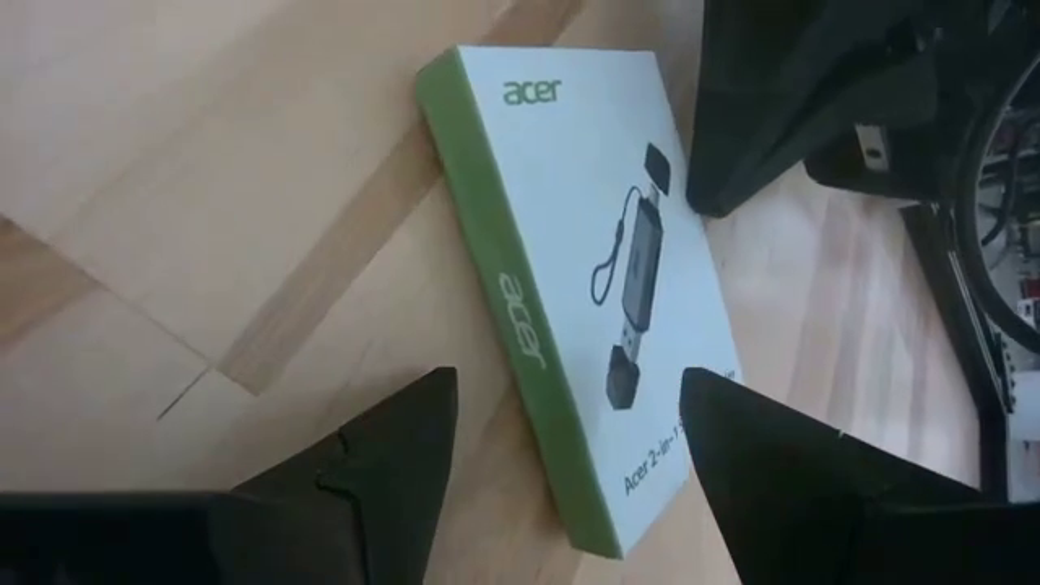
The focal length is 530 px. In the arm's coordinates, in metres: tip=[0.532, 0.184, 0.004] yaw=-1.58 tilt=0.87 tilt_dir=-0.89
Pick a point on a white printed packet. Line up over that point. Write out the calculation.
White printed packet: pixel (593, 278)
Spot straight below the gripper: (573, 386)
Error right in the image: about 0.005 m
Error up in the image: about 0.023 m
Image right, in the arm's axes = (cos(yaw), sin(yaw)) = (cos(-1.58), sin(-1.58)) = (-0.009, -1.000)
Image up, in the arm's axes = (-sin(yaw), cos(yaw)) = (1.000, -0.009)
Move = error right * image right + error up * image up = 0.005 * (-0.009, -1.000) + 0.023 * (1.000, -0.009) = (0.023, -0.005) m
Goal = tip + move = (0.532, 0.184) + (0.023, -0.005) = (0.555, 0.179) m
Distance to move = sqrt(0.023^2 + (-0.005)^2) = 0.024 m
Lined up before the move (within 0.02 m)? 0.024 >= 0.02, so no
